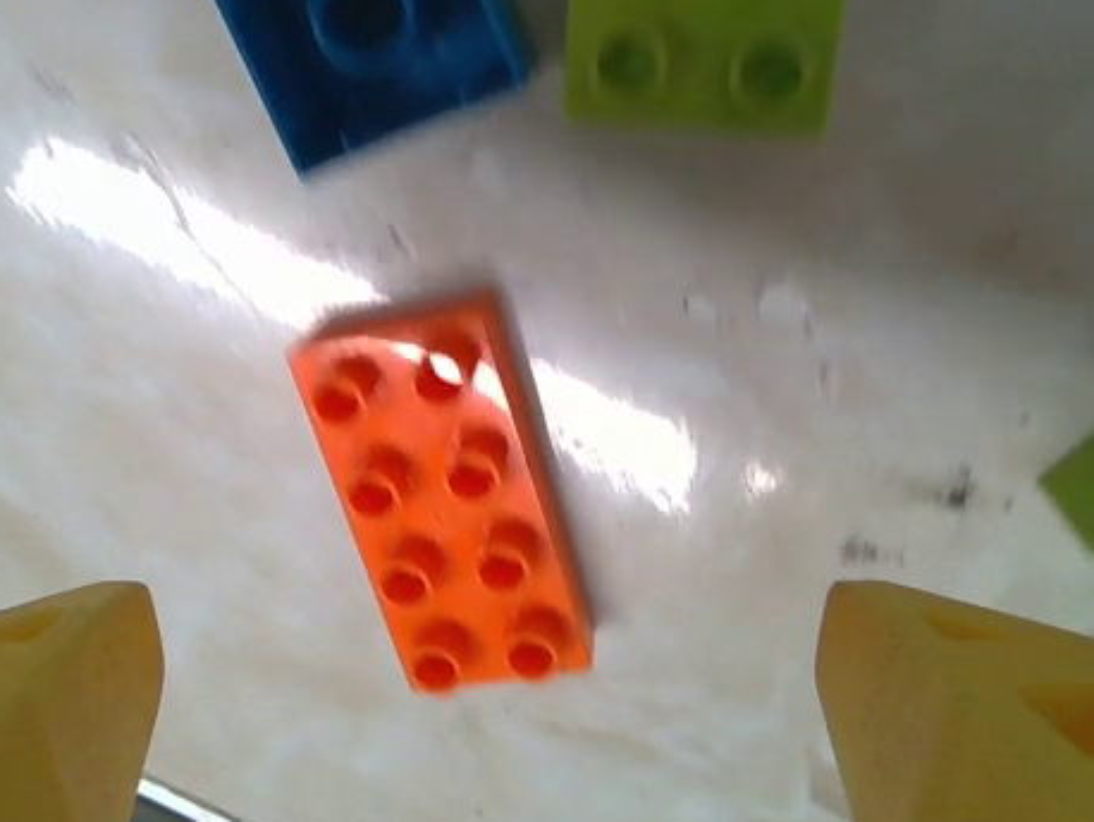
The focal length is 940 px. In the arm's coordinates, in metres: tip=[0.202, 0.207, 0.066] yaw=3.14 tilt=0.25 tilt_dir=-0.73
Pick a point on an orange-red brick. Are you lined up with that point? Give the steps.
Orange-red brick: pixel (440, 491)
Going straight down, the gripper lands at: (555, 399)
Error right in the picture ≈ -0.016 m
Error up in the picture ≈ -0.012 m
Picture right, in the arm's axes = (cos(yaw), sin(yaw)) = (cos(3.14), sin(3.14)) = (-1.000, 0.002)
Picture up, in the arm's axes = (-sin(yaw), cos(yaw)) = (-0.002, -1.000)
Move = error right × picture right + error up × picture up = -0.016 × (-1.000, 0.002) + (-0.012) × (-0.002, -1.000) = (0.016, 0.012) m
Target = tip + move = (0.202, 0.207) + (0.016, 0.012) = (0.218, 0.219) m
Length of the move = √(0.016² + 0.012²) = 0.02000 m
Lined up (within 0.02 m)? 0.02000 ≥ 0.02, so no
